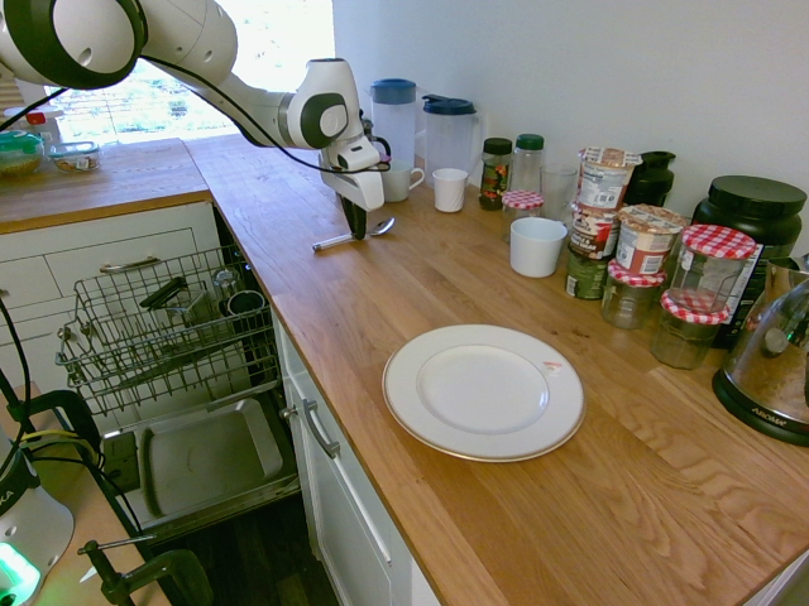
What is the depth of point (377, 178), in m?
0.893
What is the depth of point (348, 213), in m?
1.023
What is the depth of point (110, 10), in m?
0.439
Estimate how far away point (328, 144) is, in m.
0.822
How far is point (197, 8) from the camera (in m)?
0.560
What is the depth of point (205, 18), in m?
0.570
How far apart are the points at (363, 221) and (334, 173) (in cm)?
11.0
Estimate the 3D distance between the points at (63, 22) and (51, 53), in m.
0.029
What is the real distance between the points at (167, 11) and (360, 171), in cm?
40.1
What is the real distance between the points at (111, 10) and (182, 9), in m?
0.125
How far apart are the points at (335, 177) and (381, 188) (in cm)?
12.8
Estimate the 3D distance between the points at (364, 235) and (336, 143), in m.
0.208
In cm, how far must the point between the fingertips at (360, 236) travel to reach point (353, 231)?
1.9
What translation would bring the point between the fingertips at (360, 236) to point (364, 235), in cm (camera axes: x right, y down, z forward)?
1.0, 0.0, -2.0
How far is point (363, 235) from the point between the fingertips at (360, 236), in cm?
2.3
